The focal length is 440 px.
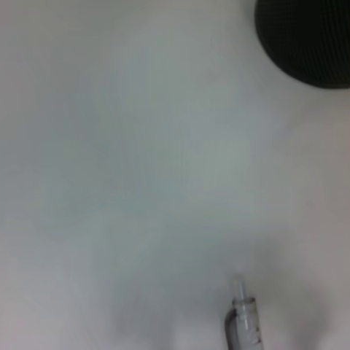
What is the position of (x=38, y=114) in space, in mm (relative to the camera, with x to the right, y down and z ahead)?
(-71, -32, 230)

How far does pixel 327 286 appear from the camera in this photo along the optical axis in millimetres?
217

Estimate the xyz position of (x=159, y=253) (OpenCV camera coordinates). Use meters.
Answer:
(-0.008, 0.039, 0.218)

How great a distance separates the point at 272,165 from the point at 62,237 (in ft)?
0.368

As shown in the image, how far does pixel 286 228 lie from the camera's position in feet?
0.727

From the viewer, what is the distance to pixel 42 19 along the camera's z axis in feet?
0.790

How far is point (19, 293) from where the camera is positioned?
0.697 ft

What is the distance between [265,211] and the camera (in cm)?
22.3

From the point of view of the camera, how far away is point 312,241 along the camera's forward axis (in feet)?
0.724

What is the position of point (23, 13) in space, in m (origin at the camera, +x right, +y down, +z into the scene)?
(-0.083, -0.088, 0.241)

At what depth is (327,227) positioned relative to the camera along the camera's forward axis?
0.222 metres

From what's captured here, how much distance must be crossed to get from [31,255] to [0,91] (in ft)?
0.286

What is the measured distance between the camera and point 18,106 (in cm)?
23.1

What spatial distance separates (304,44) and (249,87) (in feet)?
0.126

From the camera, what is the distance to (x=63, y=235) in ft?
0.716

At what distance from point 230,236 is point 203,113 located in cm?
6.5

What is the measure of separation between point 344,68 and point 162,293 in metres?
0.135

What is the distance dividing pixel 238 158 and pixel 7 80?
0.129m
